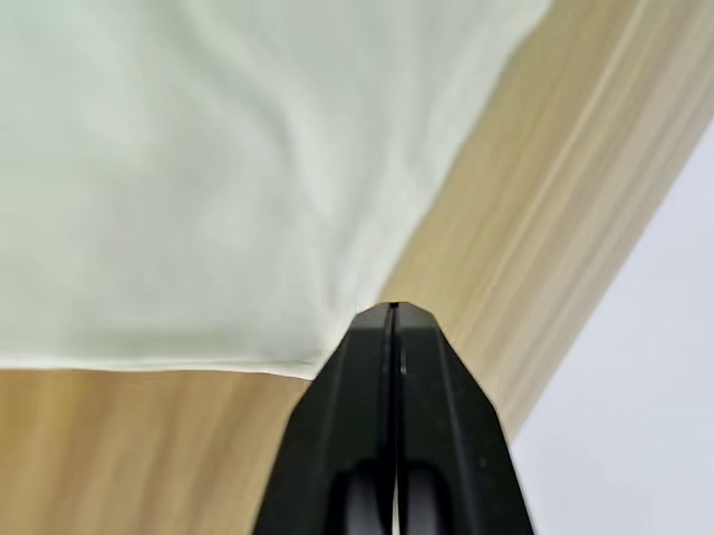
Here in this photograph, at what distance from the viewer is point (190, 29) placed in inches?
3.23

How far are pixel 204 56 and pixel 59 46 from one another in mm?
30

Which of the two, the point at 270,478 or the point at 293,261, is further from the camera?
the point at 293,261

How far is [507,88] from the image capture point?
0.17m

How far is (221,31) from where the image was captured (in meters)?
0.09

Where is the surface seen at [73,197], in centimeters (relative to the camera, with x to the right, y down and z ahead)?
(-7.1, -2.1, 8.2)

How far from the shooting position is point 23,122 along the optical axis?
71mm

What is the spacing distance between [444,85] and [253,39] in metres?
0.08

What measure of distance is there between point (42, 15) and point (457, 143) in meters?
0.15

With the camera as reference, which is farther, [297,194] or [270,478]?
[297,194]

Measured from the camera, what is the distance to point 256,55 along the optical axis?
3.67 inches

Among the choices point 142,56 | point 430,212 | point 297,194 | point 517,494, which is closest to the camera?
point 517,494

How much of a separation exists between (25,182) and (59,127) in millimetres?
15

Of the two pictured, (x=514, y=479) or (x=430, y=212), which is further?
(x=430, y=212)

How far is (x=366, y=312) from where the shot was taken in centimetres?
8.3

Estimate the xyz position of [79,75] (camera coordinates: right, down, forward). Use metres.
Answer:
(-0.063, -0.046, 0.074)

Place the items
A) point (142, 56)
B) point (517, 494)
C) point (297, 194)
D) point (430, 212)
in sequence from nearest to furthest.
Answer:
point (517, 494) < point (142, 56) < point (297, 194) < point (430, 212)

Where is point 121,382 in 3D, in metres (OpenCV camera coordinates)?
(-0.073, 0.029, 0.101)

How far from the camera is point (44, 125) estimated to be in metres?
0.07

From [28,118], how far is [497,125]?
0.610 ft

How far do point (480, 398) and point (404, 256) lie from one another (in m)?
0.12

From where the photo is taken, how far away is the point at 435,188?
169mm

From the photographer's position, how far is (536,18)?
0.16 metres
